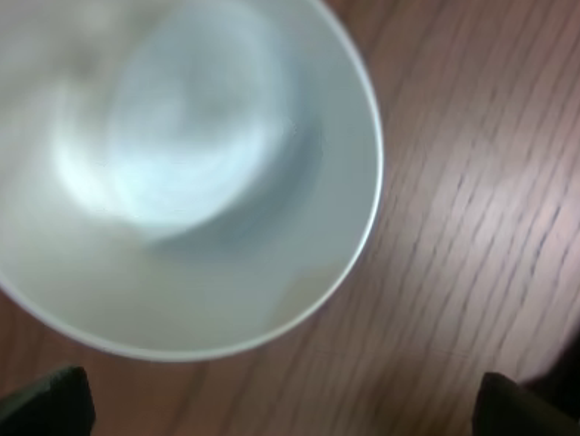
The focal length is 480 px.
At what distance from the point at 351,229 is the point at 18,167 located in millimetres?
104

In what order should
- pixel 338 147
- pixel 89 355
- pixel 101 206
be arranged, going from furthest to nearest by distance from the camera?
pixel 89 355
pixel 101 206
pixel 338 147

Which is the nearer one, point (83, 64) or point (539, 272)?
point (83, 64)

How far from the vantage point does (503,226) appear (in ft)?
0.601

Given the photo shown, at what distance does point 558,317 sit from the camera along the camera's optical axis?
0.199 meters

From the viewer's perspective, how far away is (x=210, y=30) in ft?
0.511

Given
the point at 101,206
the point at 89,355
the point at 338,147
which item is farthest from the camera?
the point at 89,355

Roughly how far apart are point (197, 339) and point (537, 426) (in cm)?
10.6

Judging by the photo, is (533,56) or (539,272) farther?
(539,272)

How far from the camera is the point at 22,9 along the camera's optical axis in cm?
12.2

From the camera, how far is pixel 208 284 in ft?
0.559

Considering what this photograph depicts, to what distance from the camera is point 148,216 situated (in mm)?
180

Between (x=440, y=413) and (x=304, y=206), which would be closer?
(x=304, y=206)

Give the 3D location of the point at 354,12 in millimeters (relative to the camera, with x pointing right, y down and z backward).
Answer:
(20, -65, -154)

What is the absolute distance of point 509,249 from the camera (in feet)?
0.613

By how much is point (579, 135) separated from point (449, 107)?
4.8 centimetres

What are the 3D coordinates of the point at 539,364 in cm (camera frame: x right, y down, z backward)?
(10.9, 6.4, -20.9)

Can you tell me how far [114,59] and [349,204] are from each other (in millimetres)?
91

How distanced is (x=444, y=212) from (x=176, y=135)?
0.102 m

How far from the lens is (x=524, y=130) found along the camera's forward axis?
170 millimetres

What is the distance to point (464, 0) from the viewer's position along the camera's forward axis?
153 mm

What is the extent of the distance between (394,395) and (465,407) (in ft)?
0.111

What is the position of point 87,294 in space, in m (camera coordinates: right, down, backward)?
(-0.067, 0.025, -0.155)
